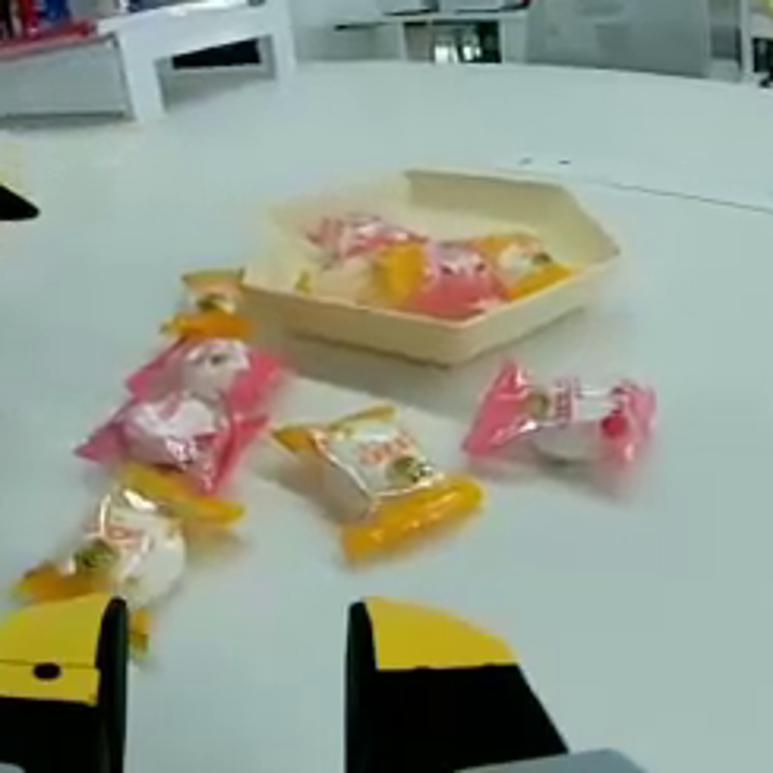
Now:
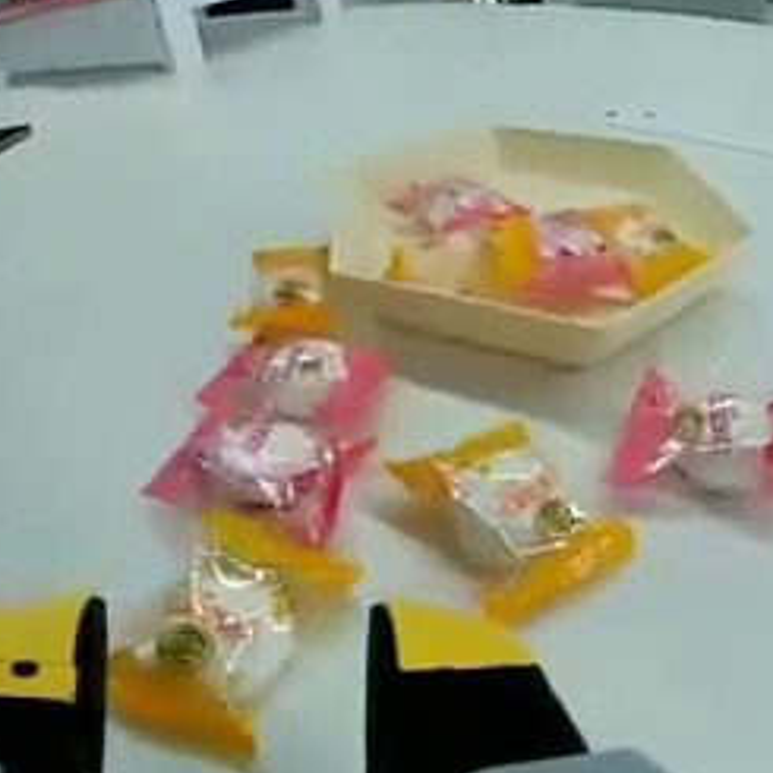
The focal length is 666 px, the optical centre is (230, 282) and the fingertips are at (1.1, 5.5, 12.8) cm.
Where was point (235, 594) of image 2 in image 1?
[135, 517]
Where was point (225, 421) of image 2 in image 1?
[145, 399]
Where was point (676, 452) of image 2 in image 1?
[527, 429]
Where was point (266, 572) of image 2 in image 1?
[162, 503]
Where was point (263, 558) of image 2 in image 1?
[162, 495]
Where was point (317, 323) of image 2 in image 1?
[231, 328]
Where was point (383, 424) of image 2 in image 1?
[276, 405]
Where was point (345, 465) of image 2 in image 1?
[240, 434]
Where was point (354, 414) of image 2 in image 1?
[252, 396]
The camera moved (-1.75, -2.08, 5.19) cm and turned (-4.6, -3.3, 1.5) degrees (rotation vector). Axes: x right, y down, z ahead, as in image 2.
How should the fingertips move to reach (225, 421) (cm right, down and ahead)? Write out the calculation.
Same point in image 1: (145, 399)
Lens distortion: small
Corrected for the turn = (145, 399) rotated by (4.6, 3.3, -1.5) degrees = (187, 346)
Shift in y = 346 - 421 = -75 px
Pixels from centre = 346 - 282 = 64 px
Depth = (focal length * move down - pixels from centre * move ahead) / shift = (666 * (-2.08) - 64 * 5.19) / (-75) = (-1385.28 - 332.16) / (-75) = -1717.44 / (-75) = 22.9 cm
Right of the camera = (x - centre x) * depth / focal length = (225 - 230) * 22.9 / 666 = -0.2 cm
Down from the camera = (y - centre y) * depth / focal length = (421 - 282) * 22.9 / 666 = 4.8 cm
From the fingertips = (right, down, depth) - fingertips = (-0.2, 4.8, 22.9) - (1.1, 5.5, 12.8) = (-1.3, -0.7, 10.1) cm
Would closing now pinch that exact spot? no
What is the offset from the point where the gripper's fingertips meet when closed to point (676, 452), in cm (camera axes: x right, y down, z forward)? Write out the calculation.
Same point in image 1: (527, 429)
Lens distortion: too large to triangulate
Estimated depth: about 16.7 cm
Right of the camera: about 13.7 cm
Down from the camera: about 5.3 cm
From the fingertips = (right, down, depth) - fingertips = (13.7, 5.3, 16.7) - (1.1, 5.5, 12.8) = (12.6, -0.2, 3.9) cm
Would closing now pinch that exact spot? no
